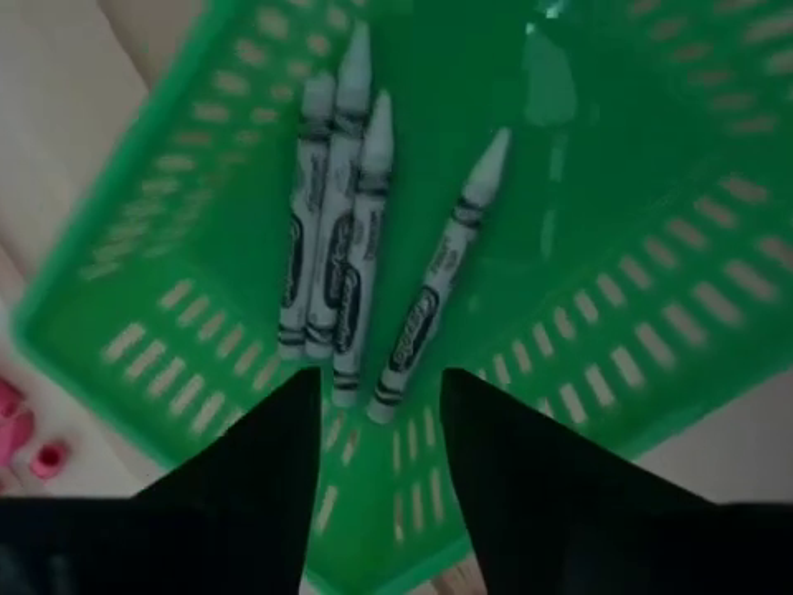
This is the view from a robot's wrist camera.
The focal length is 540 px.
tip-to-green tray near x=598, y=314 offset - 5.8 cm to the right, 0.4 cm up and 3.4 cm forward
